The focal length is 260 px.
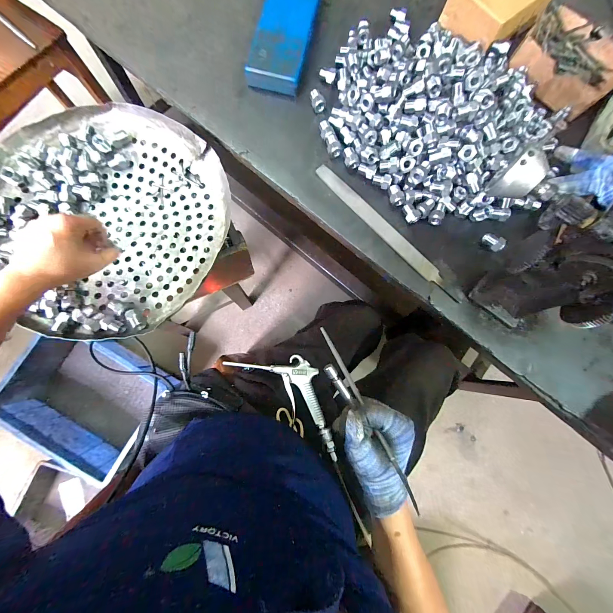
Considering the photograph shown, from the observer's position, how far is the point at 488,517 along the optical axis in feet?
2.945

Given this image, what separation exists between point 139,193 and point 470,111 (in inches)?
21.27

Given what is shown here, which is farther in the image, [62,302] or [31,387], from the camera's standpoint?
[31,387]

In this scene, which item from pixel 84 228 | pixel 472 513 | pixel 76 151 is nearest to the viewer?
pixel 84 228

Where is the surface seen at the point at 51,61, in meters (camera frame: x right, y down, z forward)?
(-0.613, -0.589, 0.634)

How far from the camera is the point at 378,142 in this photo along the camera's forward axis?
42.2 cm

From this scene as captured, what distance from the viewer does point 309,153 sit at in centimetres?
44.0

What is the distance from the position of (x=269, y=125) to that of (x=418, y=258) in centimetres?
33.6

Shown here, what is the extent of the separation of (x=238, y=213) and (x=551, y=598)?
173.3 cm

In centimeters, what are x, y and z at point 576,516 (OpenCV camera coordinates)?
(97.0, 75.7, 94.9)

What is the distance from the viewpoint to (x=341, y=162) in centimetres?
42.9

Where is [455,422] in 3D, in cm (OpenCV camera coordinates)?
(55.0, 42.8, 97.3)

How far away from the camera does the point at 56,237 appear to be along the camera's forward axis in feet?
0.978

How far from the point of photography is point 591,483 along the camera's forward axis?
1.001 metres

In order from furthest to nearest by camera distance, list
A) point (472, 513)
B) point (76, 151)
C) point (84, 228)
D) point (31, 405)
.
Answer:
point (472, 513)
point (31, 405)
point (76, 151)
point (84, 228)

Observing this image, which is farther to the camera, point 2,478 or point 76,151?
point 2,478

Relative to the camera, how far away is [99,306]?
409 millimetres

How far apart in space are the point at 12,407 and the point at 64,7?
0.977 metres

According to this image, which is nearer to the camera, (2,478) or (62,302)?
(62,302)

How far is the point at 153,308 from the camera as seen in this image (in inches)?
16.47

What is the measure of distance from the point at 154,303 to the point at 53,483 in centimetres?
90.4

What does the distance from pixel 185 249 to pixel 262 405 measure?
0.295m

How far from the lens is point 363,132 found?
40.8 cm
